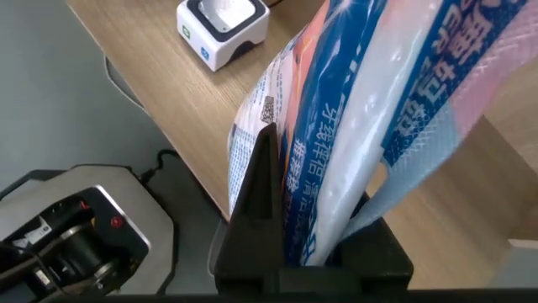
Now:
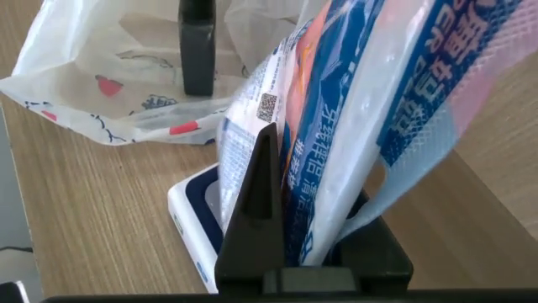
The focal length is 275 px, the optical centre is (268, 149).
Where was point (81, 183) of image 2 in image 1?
[127, 27]
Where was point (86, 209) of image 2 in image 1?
[135, 40]
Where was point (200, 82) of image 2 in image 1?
out of view
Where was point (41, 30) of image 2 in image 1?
out of view
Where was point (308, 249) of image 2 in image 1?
on the gripper
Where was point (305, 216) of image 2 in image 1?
on the gripper
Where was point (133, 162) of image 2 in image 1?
[153, 13]
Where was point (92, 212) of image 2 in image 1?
[139, 42]
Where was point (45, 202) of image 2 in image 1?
[111, 38]
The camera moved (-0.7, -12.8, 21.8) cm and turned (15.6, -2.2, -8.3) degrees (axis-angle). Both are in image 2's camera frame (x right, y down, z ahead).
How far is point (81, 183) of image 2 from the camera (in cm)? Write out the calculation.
Same point in image 1: (127, 27)
Lens distortion: small
With the camera's turn undone = (127, 27) rotated by (-15.6, 2.2, 8.3) degrees = (163, 94)
Parallax in y = 94 - 183 = -89 px
Pixels from centre = 94 - 149 = -55 px
Depth = (focal length · move down - pixels from centre · move ahead) / parallax = (275 · (-12.8) - (-55) · 21.8) / (-89) = (-3520 - (-1199)) / (-89) = -2321 / (-89) = 26.1 cm
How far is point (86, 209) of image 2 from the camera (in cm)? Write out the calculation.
Same point in image 1: (135, 40)
Lens distortion: small
With the camera's turn undone = (135, 40) rotated by (-15.6, 2.2, 8.3) degrees = (167, 105)
Parallax in y = 105 - 209 = -104 px
Pixels from centre = 105 - 149 = -44 px
Depth = (focal length · move down - pixels from centre · move ahead) / parallax = (275 · (-12.8) - (-44) · 21.8) / (-104) = (-3520 - (-959.2)) / (-104) = -2560.8 / (-104) = 24.6 cm
